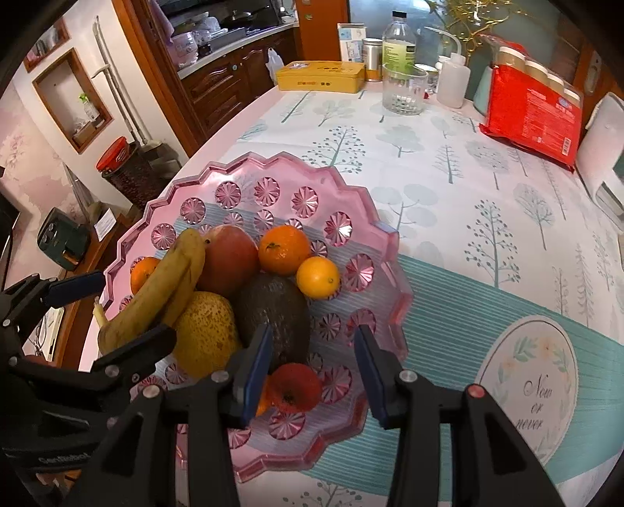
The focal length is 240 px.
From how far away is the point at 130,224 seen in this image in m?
0.97

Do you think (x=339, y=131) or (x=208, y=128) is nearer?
(x=339, y=131)

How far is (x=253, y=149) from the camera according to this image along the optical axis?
1.081 feet

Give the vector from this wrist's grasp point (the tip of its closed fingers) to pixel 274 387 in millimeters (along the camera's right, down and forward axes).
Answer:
(-25, 38, 5)

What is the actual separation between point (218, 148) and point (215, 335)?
1.106 feet

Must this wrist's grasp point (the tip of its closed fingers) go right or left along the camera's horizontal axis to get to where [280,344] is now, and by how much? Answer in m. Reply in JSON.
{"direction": "left", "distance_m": 0.023}

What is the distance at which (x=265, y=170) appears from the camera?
219mm

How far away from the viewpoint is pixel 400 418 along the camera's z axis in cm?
6.3

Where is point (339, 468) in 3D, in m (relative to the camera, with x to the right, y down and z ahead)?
(0.023, 0.174, 0.152)

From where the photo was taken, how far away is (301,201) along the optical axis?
0.22 m

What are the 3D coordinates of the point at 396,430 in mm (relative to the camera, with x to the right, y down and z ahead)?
(71, 139, 162)

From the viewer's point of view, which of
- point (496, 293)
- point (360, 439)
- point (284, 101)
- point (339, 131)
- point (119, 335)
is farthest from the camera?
point (284, 101)

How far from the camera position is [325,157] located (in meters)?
0.30

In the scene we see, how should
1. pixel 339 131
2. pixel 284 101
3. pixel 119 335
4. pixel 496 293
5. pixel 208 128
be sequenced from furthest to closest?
1. pixel 208 128
2. pixel 284 101
3. pixel 339 131
4. pixel 496 293
5. pixel 119 335

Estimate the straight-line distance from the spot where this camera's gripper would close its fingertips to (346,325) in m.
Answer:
0.05

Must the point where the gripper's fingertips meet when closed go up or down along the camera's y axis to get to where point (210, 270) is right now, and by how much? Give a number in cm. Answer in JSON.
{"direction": "up", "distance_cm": 3.5}

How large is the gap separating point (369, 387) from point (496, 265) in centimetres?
23.1

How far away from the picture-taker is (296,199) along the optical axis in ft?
0.72

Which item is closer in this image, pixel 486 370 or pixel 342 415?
pixel 342 415

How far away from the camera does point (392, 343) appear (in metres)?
0.13

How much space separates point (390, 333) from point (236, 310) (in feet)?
0.36

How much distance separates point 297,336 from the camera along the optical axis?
162 mm

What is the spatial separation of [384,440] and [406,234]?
0.20 m

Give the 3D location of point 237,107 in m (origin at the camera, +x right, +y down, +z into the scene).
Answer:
(-0.475, -1.019, 1.202)

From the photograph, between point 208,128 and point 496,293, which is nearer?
point 496,293

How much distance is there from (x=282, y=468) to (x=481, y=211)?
333 mm

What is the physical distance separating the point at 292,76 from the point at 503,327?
575 mm
